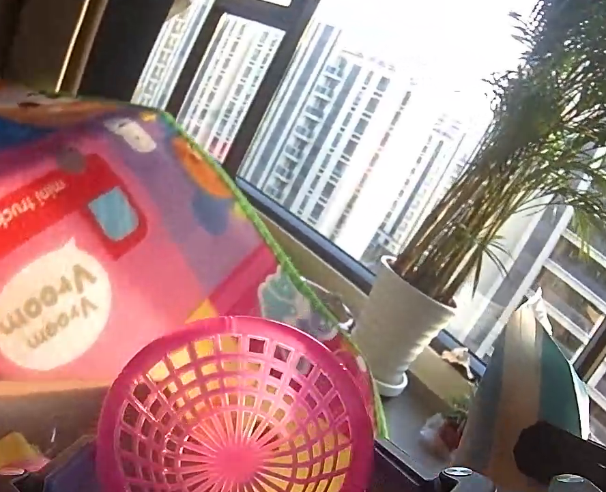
Locate the white pot with one point.
Answer: (408, 323)
